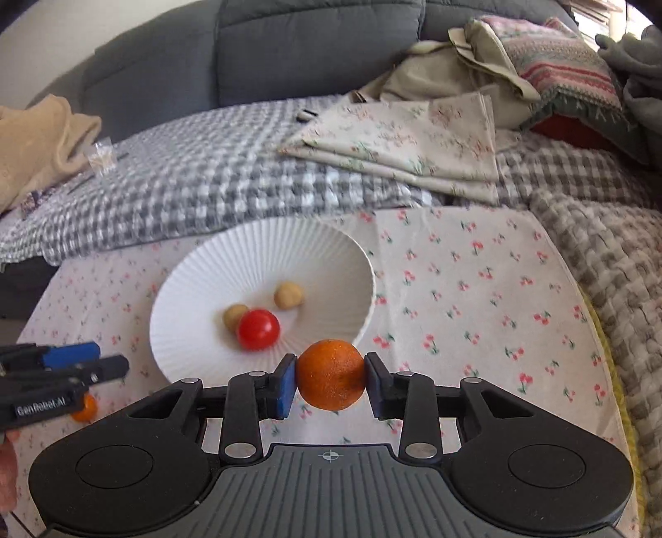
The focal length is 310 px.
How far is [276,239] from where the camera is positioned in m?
0.334

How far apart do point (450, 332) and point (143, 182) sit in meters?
0.506

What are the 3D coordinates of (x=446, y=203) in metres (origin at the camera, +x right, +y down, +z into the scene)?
(0.151, -0.109, 0.379)

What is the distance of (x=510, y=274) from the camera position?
0.931ft

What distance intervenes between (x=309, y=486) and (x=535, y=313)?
28.0cm

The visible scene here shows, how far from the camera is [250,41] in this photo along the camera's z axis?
635mm

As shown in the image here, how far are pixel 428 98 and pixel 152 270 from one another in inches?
22.05

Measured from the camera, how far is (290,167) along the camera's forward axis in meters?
0.405

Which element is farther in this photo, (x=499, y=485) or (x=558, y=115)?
(x=558, y=115)

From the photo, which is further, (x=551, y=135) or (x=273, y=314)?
(x=551, y=135)

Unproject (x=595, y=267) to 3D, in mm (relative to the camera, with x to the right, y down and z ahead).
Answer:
(278, -20, 237)

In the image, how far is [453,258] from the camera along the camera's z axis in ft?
1.041

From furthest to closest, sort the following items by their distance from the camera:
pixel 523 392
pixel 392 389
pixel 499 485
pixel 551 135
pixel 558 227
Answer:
pixel 551 135 > pixel 558 227 > pixel 523 392 > pixel 392 389 > pixel 499 485

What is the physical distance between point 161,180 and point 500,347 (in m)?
0.515

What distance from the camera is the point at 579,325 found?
0.221 m

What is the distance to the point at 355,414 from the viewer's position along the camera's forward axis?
8.93 inches

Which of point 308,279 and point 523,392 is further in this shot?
point 308,279

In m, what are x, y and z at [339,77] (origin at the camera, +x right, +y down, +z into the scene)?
(0.020, -0.527, 0.650)

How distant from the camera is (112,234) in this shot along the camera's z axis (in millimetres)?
415

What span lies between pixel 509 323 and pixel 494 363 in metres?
0.045

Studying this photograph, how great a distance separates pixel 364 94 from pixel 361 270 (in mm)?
567

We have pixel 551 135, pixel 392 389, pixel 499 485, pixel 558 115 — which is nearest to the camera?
pixel 499 485

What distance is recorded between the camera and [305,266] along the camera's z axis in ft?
1.032
